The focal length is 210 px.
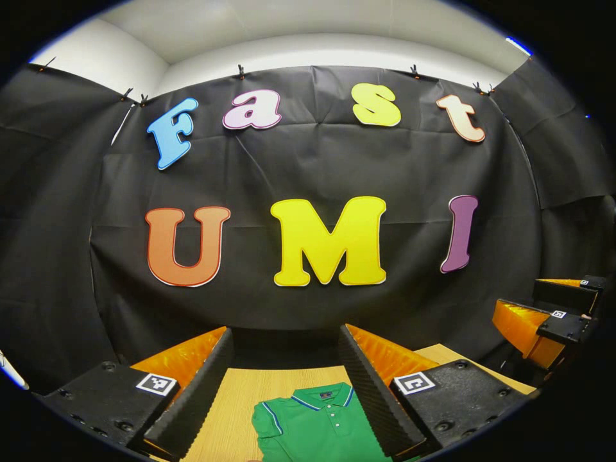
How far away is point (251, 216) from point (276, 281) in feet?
0.72

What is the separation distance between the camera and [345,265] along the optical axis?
23.10 inches

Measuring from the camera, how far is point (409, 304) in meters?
0.62

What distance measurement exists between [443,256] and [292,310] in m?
0.56

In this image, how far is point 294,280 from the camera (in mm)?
564

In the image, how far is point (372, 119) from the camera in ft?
1.98

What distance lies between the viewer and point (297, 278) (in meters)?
0.56

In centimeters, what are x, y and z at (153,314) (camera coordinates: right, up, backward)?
(-50.9, -32.3, -48.8)

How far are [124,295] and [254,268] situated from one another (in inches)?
20.03

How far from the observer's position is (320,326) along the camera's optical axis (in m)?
0.57

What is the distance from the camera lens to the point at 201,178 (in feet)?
1.75

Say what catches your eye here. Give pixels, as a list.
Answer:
- desk (236, 404)
- green shirt (316, 423)

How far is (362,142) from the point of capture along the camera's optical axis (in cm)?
59.6

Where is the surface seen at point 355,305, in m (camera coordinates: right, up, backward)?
(0.153, -0.259, -0.589)

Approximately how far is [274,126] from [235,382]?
86.2 centimetres
